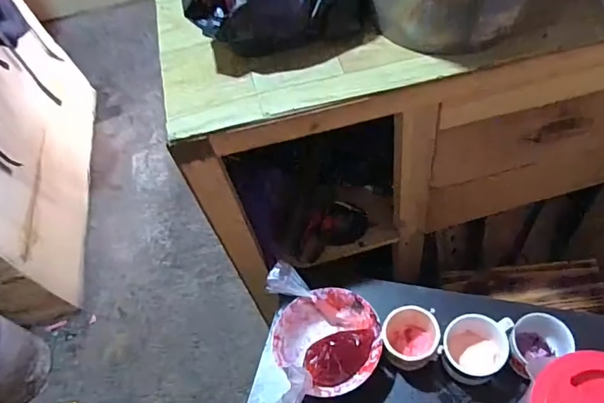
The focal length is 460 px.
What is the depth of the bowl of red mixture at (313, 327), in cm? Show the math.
Edges: (325, 287), (325, 399)
Real size: about 16.2 cm
Apparent size = 399 - 287 = 112 px
Depth = focal length * real size / apparent size = 460 * 16.2 / 112 = 66.5 cm
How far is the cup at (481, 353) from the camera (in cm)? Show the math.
Edges: (441, 350), (510, 350)
Real size: about 9.8 cm
Apparent size = 510 - 441 = 69 px
Depth = focal length * real size / apparent size = 460 * 9.8 / 69 = 65.3 cm
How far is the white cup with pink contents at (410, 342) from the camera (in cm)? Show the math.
Edges: (410, 305), (410, 371)
Real size: about 9.4 cm
Apparent size = 371 - 305 = 66 px
Depth = focal length * real size / apparent size = 460 * 9.4 / 66 = 65.5 cm
